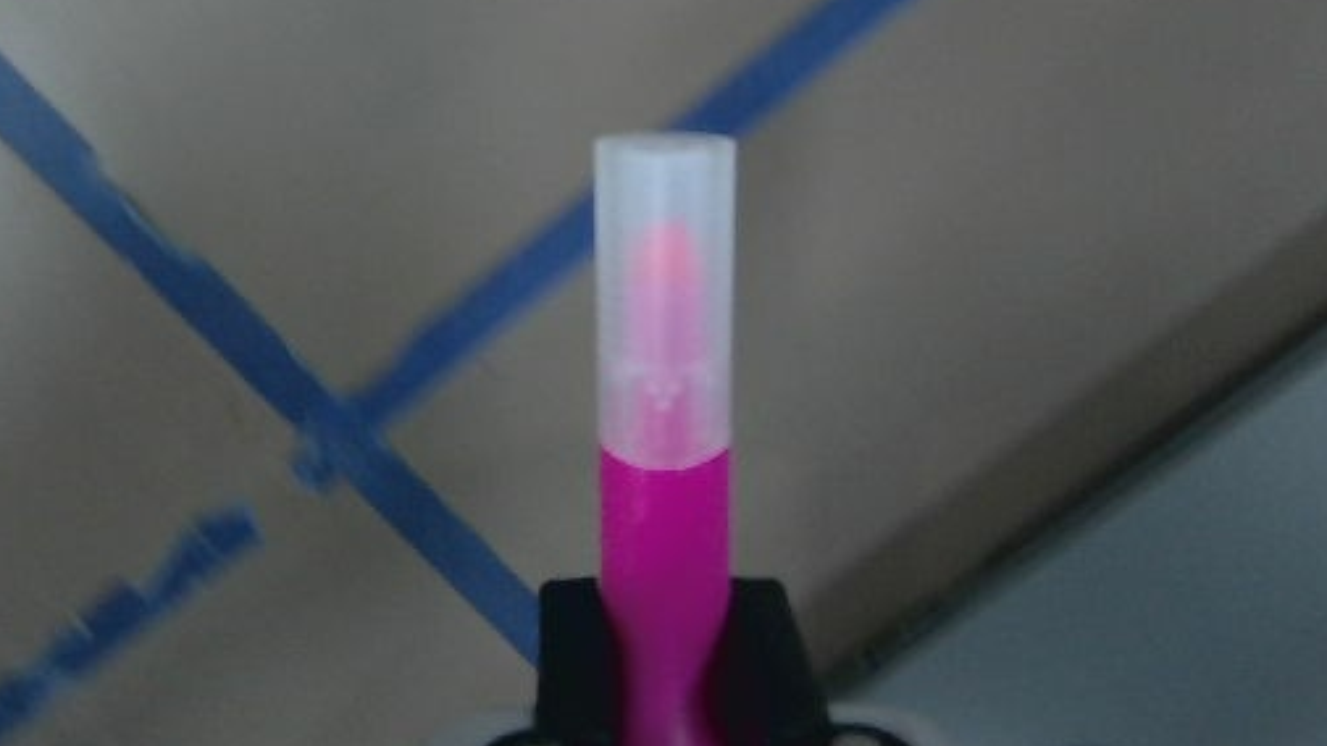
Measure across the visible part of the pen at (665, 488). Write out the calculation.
Physical size ≈ 1.5 cm
Edges: (600, 488), (726, 488)
Apparent size = 726 − 600 = 126 px
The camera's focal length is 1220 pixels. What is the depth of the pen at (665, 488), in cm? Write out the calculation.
Distance from the camera = focal length × physical size ÷ apparent size = 1220 × 1.5 ÷ 126 = 14.5 cm
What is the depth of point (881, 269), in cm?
21.8
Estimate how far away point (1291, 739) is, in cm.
24.0
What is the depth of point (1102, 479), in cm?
23.0
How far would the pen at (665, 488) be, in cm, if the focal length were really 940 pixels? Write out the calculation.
Distance from the camera = focal length × physical size ÷ apparent size = 940 × 1.5 ÷ 126 = 11.2 cm
